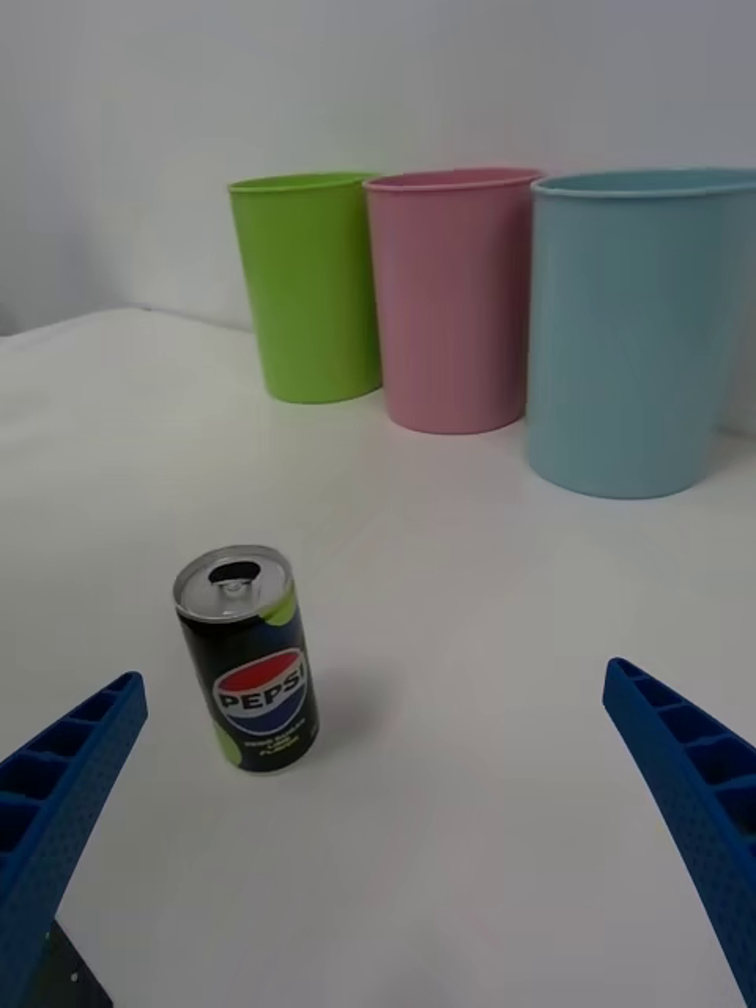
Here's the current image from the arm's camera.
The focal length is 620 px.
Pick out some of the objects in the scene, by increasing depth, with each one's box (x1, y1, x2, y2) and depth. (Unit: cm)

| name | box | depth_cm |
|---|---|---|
| black pepsi can | [173, 547, 318, 773] | 25.9 |
| light blue bin | [526, 169, 756, 498] | 40.1 |
| pink bin | [364, 169, 540, 433] | 51.2 |
| green bin | [228, 173, 381, 403] | 60.6 |

